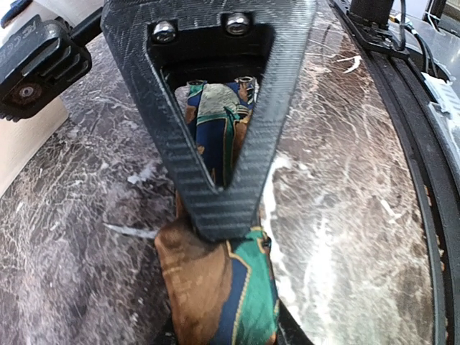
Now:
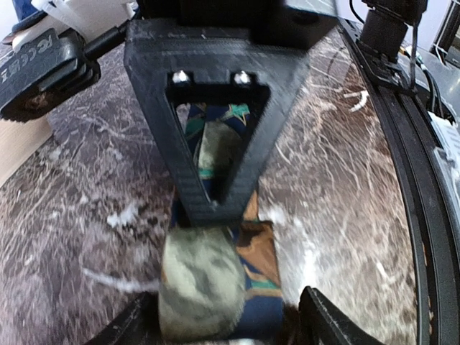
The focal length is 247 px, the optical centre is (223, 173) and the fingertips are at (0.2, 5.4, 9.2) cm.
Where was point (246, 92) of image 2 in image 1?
[245, 42]
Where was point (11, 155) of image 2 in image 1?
[26, 143]
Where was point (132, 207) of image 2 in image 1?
[150, 166]
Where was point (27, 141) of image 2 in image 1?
[44, 127]
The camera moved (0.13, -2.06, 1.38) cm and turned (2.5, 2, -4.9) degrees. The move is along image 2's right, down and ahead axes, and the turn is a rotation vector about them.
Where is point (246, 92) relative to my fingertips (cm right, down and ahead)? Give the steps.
Match in image 1: (245, 42)
Lens distortion: too large to triangulate
Depth ≈ 8.5 cm
Right of the camera = (x − centre x) × depth ÷ focal length = (246 − 223) × 8.5 ÷ 247 = 0.8 cm
Down from the camera = (y − centre y) × depth ÷ focal length = (92 − 173) × 8.5 ÷ 247 = -2.8 cm
From the fingertips = (right, down, depth) − fingertips = (0.8, -2.8, 8.5) − (0.2, 5.4, 9.2) = (0.6, -8.2, -0.7) cm
Between the fingers? no
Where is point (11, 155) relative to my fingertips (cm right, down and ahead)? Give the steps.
Match in image 1: (26, 143)
Lens distortion: too large to triangulate
Depth ≈ 12.8 cm
Right of the camera ≈ -14.9 cm
Down from the camera ≈ -1.3 cm
From the fingertips = (right, down, depth) − fingertips = (-14.9, -1.3, 12.8) − (0.2, 5.4, 9.2) = (-15.1, -6.7, 3.6) cm
Between the fingers? no
